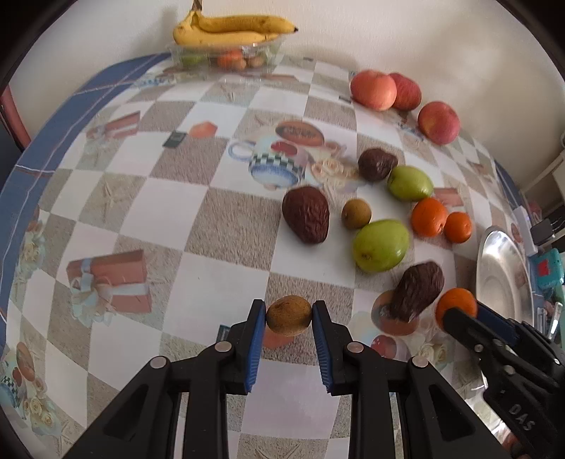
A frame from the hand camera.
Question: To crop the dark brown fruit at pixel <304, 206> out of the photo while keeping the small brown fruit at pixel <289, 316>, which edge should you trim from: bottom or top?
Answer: top

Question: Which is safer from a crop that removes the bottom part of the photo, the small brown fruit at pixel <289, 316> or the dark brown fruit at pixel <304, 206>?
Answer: the dark brown fruit

